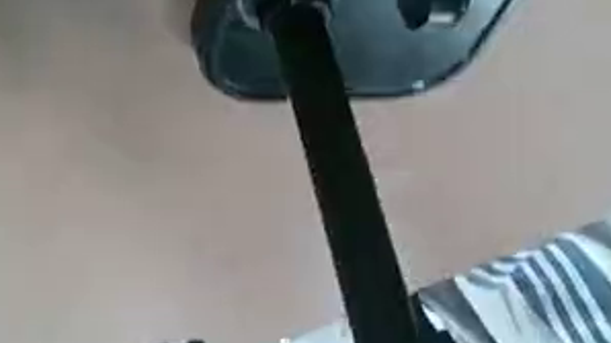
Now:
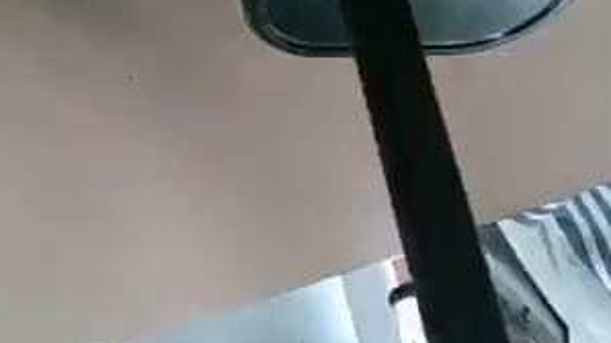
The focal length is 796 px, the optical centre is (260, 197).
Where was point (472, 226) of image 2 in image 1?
[389, 242]
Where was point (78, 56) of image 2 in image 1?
[54, 115]
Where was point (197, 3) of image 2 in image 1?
[159, 65]
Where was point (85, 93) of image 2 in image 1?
[60, 150]
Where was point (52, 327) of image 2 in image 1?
out of view
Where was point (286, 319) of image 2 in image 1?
out of view
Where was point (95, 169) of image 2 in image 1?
[69, 225]
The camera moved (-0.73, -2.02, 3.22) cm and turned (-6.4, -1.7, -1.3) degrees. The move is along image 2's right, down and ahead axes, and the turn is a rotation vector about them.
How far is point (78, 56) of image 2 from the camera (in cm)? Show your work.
Same point in image 1: (54, 115)
Lens distortion: small
Without the rotation = (54, 115) rotated by (6.4, 1.7, 1.3) degrees = (78, 20)
Disparity in y = 20 - 56 = -36 px
Pixels from centre = 20 - 197 = -177 px
Depth = (focal length × move down - pixels from centre × move ahead) / disparity = (796 × (-2.02) - (-177) × 3.22) / (-36) = (-1607.92 - (-569.94)) / (-36) = -1037.98 / (-36) = 28.8 cm
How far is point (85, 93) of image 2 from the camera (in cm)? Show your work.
Same point in image 1: (60, 150)
Lens distortion: small
Without the rotation = (60, 150) rotated by (6.4, 1.7, 1.3) degrees = (85, 56)
Disparity in y = 56 - 93 = -37 px
Pixels from centre = 56 - 197 = -141 px
Depth = (focal length × move down - pixels from centre × move ahead) / disparity = (796 × (-2.02) - (-141) × 3.22) / (-37) = (-1607.92 - (-454.02)) / (-37) = -1153.9 / (-37) = 31.2 cm
